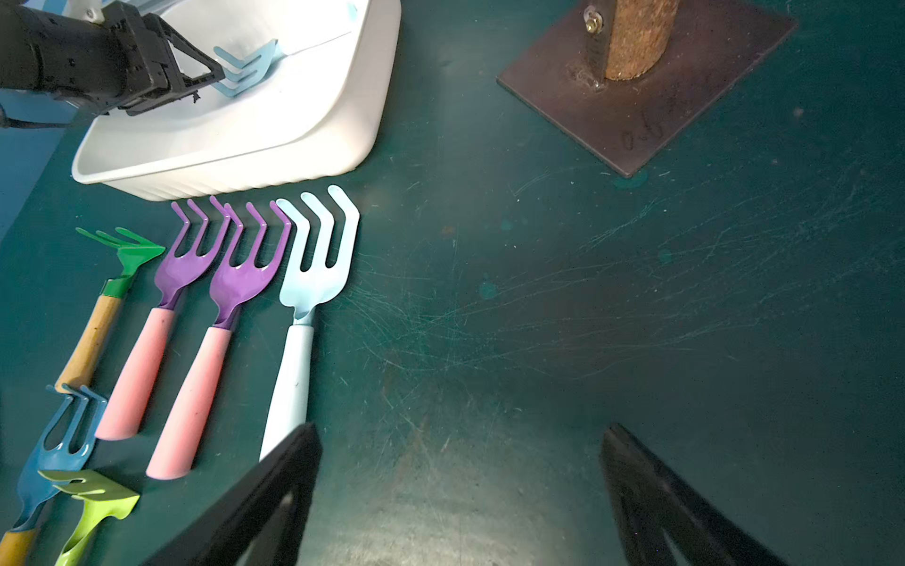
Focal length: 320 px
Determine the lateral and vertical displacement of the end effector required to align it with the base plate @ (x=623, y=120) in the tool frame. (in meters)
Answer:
0.123 to the right, 0.076 up
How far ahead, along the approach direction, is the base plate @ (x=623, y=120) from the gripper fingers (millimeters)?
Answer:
189
